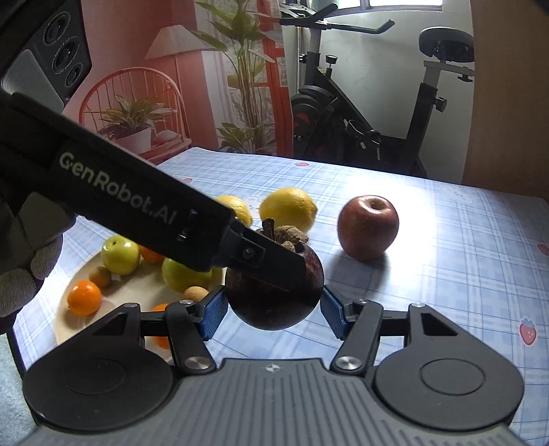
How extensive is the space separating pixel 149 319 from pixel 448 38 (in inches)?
33.67

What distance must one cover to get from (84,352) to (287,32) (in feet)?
5.454

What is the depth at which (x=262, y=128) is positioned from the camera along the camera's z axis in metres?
1.121

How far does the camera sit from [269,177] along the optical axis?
1.452 feet

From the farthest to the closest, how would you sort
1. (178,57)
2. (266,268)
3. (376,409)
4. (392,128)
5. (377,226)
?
1. (392,128)
2. (178,57)
3. (377,226)
4. (266,268)
5. (376,409)

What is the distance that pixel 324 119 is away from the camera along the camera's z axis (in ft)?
3.601

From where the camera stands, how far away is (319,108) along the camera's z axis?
1.128m

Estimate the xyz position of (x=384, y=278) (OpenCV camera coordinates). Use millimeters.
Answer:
(109, 52, 221)

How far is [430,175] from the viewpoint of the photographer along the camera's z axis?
42.29 inches

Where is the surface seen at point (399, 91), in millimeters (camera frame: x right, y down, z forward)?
(642, -645, 1022)

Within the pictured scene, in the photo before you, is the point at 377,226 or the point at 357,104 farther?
the point at 357,104

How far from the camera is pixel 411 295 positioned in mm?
198

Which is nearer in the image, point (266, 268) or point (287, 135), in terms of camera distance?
point (266, 268)

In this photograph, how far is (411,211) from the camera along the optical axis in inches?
11.92

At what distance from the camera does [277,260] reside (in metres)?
0.111

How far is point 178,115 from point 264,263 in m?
0.971

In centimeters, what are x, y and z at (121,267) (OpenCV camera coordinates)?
(-16.0, 4.8, 24.6)

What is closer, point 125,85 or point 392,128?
point 125,85

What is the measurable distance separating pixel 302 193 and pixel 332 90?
98.8 centimetres

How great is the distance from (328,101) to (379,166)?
1.268 ft

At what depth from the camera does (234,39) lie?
0.865 metres

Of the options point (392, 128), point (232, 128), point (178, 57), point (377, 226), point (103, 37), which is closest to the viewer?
point (377, 226)
